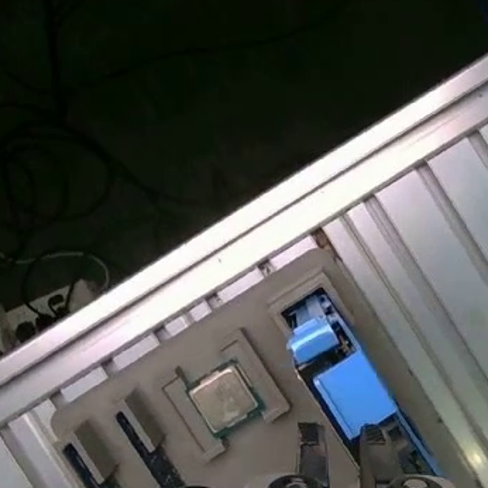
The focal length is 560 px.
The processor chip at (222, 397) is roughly 33 mm across.
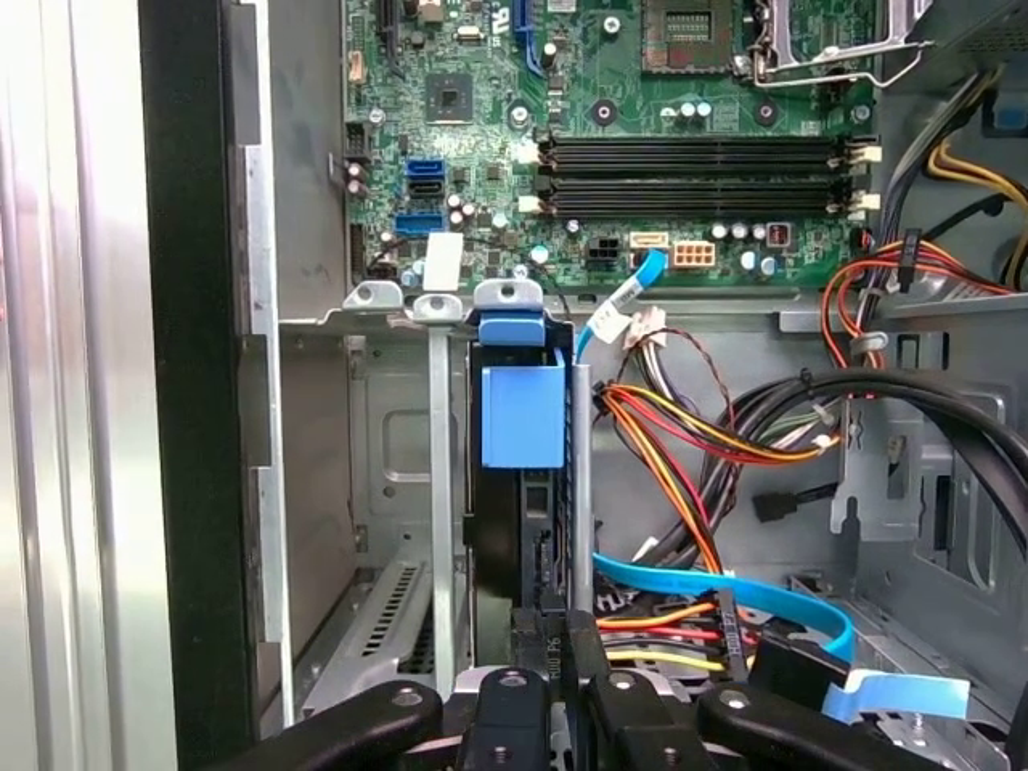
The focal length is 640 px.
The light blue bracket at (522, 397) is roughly 21 mm across.
